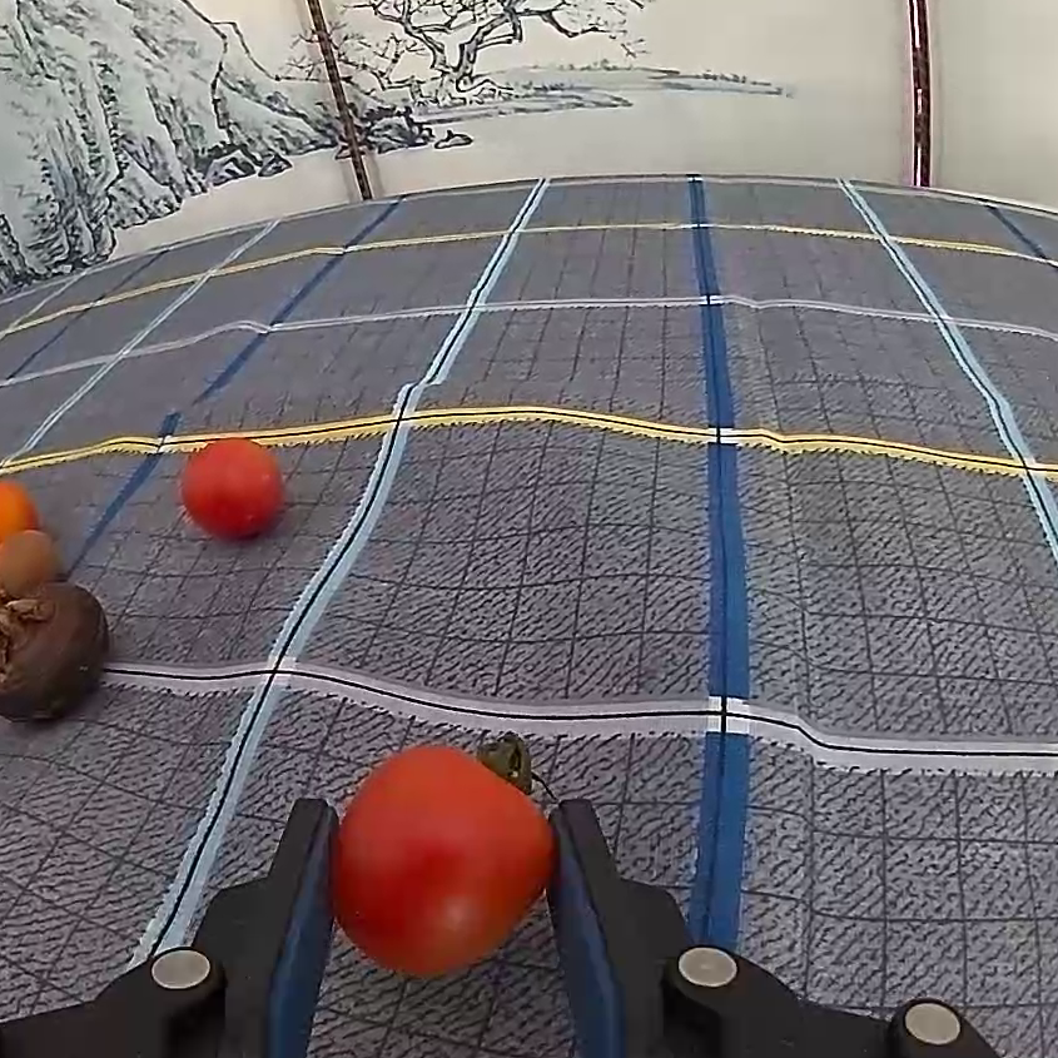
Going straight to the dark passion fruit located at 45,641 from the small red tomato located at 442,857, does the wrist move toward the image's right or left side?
left
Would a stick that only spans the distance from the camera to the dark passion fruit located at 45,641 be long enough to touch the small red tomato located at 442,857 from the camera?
yes
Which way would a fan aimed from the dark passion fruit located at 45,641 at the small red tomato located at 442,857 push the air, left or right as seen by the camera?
right
